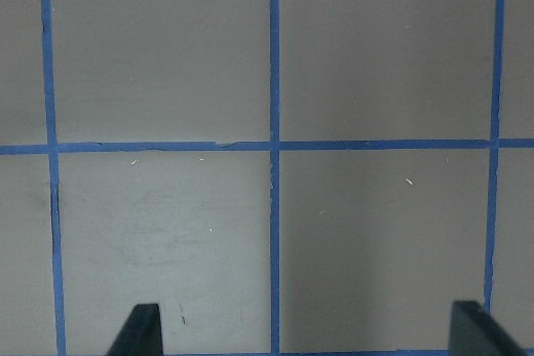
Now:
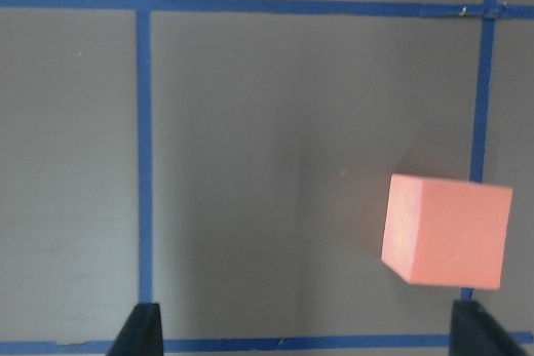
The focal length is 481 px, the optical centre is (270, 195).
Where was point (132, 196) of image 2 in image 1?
[267, 45]
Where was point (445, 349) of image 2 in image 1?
[480, 154]
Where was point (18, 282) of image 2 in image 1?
[192, 104]
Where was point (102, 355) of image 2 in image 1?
[245, 155]
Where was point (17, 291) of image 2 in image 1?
[191, 111]
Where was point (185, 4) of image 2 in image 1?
out of view
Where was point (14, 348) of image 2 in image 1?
[188, 150]
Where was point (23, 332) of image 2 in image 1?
[193, 139]
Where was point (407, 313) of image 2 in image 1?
[452, 127]
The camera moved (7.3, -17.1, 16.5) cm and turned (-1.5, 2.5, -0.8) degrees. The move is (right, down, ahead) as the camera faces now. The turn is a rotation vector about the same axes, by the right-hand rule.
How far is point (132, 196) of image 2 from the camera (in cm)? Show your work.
Same point in image 1: (267, 45)
Lens distortion: small
With the camera's turn undone = (267, 45) rotated by (1.5, -2.5, 0.8) degrees = (248, 31)
Shift in y = 31 − 196 = -165 px
Pixels from centre = 31 − 195 = -164 px
Depth = (focal length × move down − pixels from centre × move ahead) ÷ shift = (481 × (-17.1) − (-164) × 16.5) ÷ (-165) = (-8225.1 − (-2706)) ÷ (-165) = -5519.1 ÷ (-165) = 33.4 cm
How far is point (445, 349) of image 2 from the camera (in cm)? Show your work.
Same point in image 1: (480, 154)
Lens distortion: small
With the camera's turn undone = (480, 154) rotated by (1.5, -2.5, 0.8) degrees = (457, 145)
Shift in y = 145 − 349 = -204 px
Pixels from centre = 145 − 195 = -50 px
Depth = (focal length × move down − pixels from centre × move ahead) ÷ shift = (481 × (-17.1) − (-50) × 16.5) ÷ (-204) = (-8225.1 − (-825)) ÷ (-204) = -7400.1 ÷ (-204) = 36.3 cm
